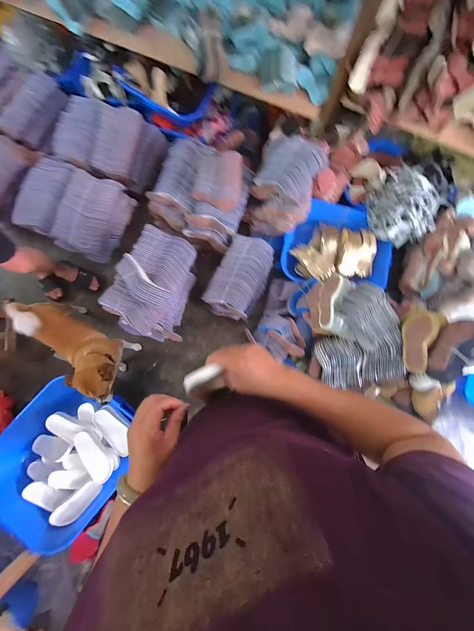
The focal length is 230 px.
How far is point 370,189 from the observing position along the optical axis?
1.353 metres

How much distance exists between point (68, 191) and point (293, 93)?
120.8cm

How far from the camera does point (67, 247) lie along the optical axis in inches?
48.15

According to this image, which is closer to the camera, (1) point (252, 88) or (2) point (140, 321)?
(2) point (140, 321)

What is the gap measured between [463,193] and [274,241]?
3.919ft

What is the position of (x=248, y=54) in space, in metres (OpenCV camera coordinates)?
(0.052, -1.216, 1.090)

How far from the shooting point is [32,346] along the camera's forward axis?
52.63 inches

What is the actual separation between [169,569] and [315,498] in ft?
0.399

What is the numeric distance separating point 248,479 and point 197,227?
3.818 feet

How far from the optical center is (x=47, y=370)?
4.542ft

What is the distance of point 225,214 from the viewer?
47.34 inches

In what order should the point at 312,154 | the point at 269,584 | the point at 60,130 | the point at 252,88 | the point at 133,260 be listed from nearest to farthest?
the point at 269,584, the point at 133,260, the point at 312,154, the point at 252,88, the point at 60,130

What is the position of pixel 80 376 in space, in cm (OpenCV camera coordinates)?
(-60.7, 23.6, 90.6)

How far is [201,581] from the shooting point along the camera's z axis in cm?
16.3

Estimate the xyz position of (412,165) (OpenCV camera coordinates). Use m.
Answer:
(1.034, -0.887, 1.378)

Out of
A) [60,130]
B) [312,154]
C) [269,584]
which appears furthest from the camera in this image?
[60,130]

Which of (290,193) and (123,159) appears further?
(123,159)

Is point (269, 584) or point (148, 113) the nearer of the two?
point (269, 584)

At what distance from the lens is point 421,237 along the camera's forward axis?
4.228 feet

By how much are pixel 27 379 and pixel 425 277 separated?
2313mm

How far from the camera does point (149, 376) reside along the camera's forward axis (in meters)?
1.480

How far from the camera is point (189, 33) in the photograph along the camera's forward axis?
1.065 metres

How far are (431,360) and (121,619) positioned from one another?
3.714ft
